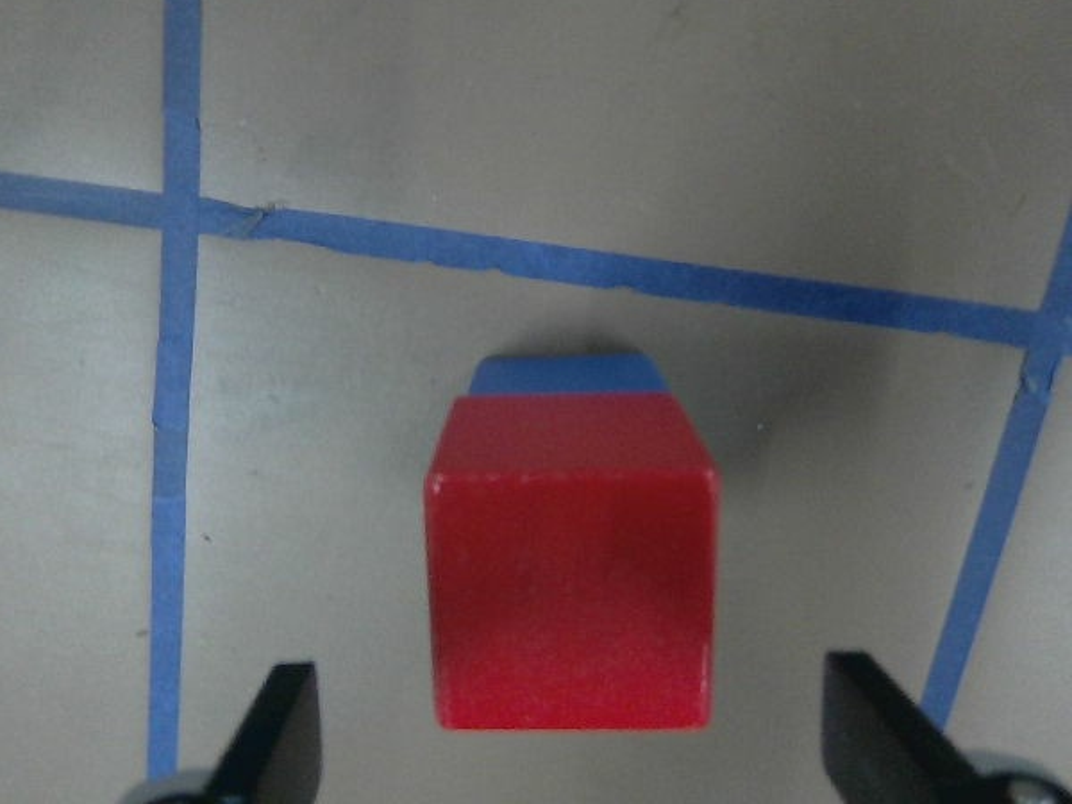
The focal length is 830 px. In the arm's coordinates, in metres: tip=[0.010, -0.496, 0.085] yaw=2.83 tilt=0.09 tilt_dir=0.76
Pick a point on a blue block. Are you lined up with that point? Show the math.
Blue block: at (590, 374)
Spot straight below the gripper: (565, 676)
Offset right in the image ~ 0.008 m
Offset up in the image ~ 0.048 m
Image right, in the arm's axes = (cos(yaw), sin(yaw)) = (cos(2.83), sin(2.83)) = (-0.952, 0.307)
Image up, in the arm's axes = (-sin(yaw), cos(yaw)) = (-0.307, -0.952)
Move = offset right * image right + offset up * image up = 0.008 * (-0.952, 0.307) + 0.048 * (-0.307, -0.952) = (-0.022, -0.043) m
Goal = tip + move = (0.010, -0.496) + (-0.022, -0.043) = (-0.012, -0.539) m
Distance to move = sqrt((-0.022)**2 + (-0.043)**2) = 0.048 m
Lined up (within 0.02 m)? 0.048 >= 0.02, so no
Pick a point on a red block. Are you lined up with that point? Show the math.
Red block: at (574, 504)
Spot straight below the gripper: (565, 676)
Offset right in the image ~ 0.002 m
Offset up in the image ~ 0.040 m
Image right, in the arm's axes = (cos(yaw), sin(yaw)) = (cos(2.83), sin(2.83)) = (-0.952, 0.307)
Image up, in the arm's axes = (-sin(yaw), cos(yaw)) = (-0.307, -0.952)
Move = offset right * image right + offset up * image up = 0.002 * (-0.952, 0.307) + 0.040 * (-0.307, -0.952) = (-0.014, -0.037) m
Goal = tip + move = (0.010, -0.496) + (-0.014, -0.037) = (-0.004, -0.533) m
Distance to move = sqrt((-0.014)**2 + (-0.037)**2) = 0.040 m
Lined up (within 0.02 m)? 0.040 >= 0.02, so no
